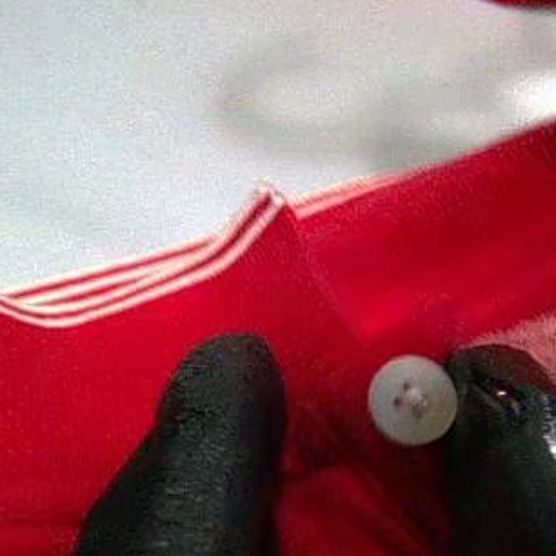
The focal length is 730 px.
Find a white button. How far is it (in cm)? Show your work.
Pixel: (413, 398)
Edge pixels: (369, 399), (456, 399)
Size in the image = 456 − 369 = 87 px
Actual size ≈ 1.0 cm
Depth = focal length × actual size ÷ size in the image = 730 × 1.0 ÷ 87 = 8.4 cm
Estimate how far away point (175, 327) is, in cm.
12.0
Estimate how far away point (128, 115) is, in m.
0.218
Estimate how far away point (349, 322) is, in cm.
10.5
